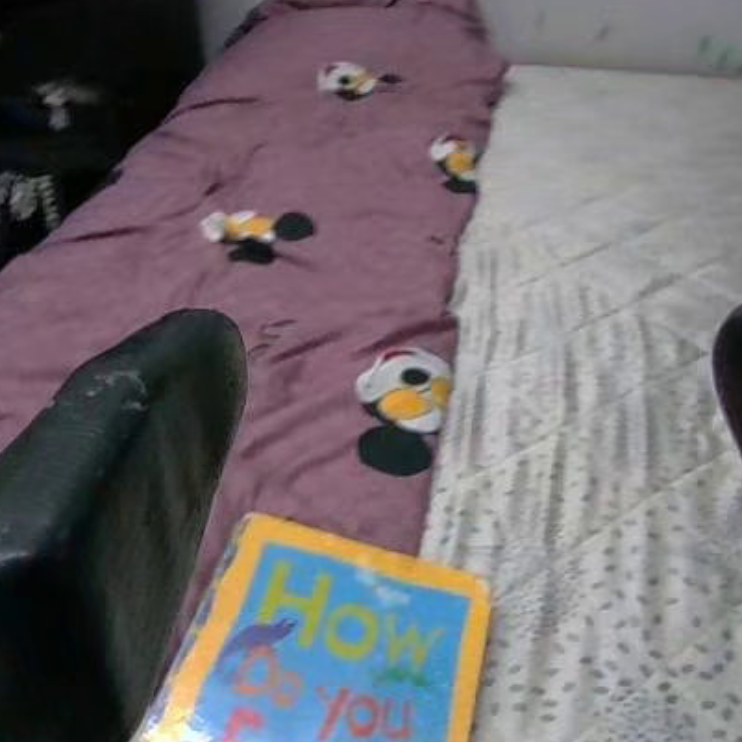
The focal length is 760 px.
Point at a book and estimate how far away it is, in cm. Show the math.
Position in the image: (326, 657)
Opposite edges: (191, 630), (487, 630)
Apparent span = 487 - 191 = 296 px
Actual span ~ 16.4 cm
Distance from the camera = focal length * actual span / apparent span = 760 * 16.4 / 296 = 42.1 cm
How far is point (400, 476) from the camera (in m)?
0.540
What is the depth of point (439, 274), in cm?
75.1
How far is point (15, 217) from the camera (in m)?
1.190
